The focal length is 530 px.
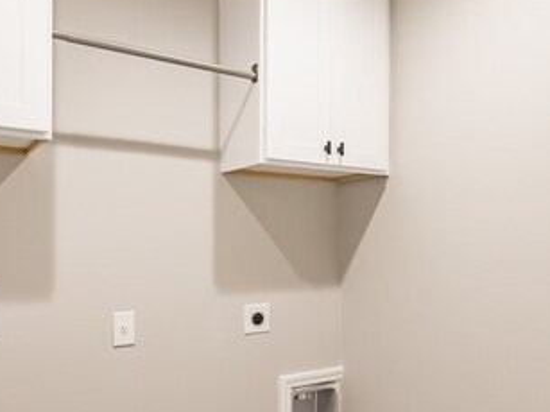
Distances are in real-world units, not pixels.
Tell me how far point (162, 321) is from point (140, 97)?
35.1 inches

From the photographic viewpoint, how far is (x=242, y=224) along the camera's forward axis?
230 cm

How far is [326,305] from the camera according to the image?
2.54 metres

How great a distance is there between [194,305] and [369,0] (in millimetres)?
1498

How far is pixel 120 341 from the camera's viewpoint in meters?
1.96

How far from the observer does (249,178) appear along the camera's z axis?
2.33 metres

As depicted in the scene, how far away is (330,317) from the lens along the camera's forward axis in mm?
2546

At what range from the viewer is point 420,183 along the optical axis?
7.34ft

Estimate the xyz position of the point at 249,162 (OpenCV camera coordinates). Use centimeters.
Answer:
(-10, -16, 206)

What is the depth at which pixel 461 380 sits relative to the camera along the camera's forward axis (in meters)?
2.01

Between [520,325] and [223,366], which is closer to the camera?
[520,325]

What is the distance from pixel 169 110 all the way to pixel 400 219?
1.08m

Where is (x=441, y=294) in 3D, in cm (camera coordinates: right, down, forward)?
(67, 36, 211)

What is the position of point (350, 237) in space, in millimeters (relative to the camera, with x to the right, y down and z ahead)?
(361, 161, 2551)

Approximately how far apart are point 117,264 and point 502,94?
61.2 inches

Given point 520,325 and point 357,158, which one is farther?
point 357,158

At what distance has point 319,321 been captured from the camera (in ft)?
8.23

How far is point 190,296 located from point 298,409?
34.7 inches

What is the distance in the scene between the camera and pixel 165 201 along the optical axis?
6.91 feet

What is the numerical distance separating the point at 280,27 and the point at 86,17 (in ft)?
2.38
